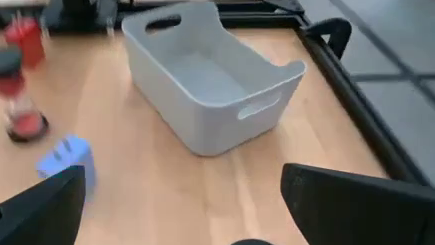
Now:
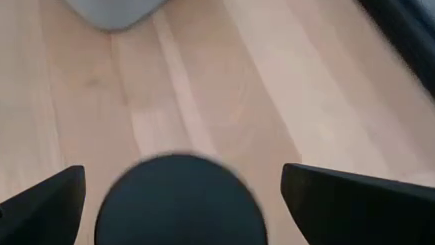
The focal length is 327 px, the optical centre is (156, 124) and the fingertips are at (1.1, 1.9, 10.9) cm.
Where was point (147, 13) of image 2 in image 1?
[228, 149]
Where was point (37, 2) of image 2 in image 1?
[152, 125]
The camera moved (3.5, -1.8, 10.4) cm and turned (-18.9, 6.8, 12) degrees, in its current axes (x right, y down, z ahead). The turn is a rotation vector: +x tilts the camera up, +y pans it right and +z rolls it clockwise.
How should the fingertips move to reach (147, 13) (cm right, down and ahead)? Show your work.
In image 1: (228, 149)
Lens distortion: small
Corrected for the turn = (228, 149) rotated by (18.9, -6.8, -12) degrees = (182, 29)
Shift in x = 182 − 147 = 35 px
Pixels from centre = 182 − 156 = 26 px
Depth = (focal length × move right − pixels from centre × move ahead) / shift = (327 × 3.5 − 26 × 10.4) / 35 = (1144.5 − 270.4) / 35 = 874.1 / 35 = 25.0 cm
Right of the camera = (x − centre x) × depth / focal length = (147 − 156) × 25.0 / 327 = -0.7 cm
Down from the camera = (y − centre y) × depth / focal length = (13 − 124) × 25.0 / 327 = -8.5 cm
From the fingertips = (right, down, depth) − fingertips = (-0.7, -8.5, 25.0) − (1.1, 1.9, 10.9) = (-1.8, -10.4, 14.1) cm
Would the fingertips close on that exact spot? no
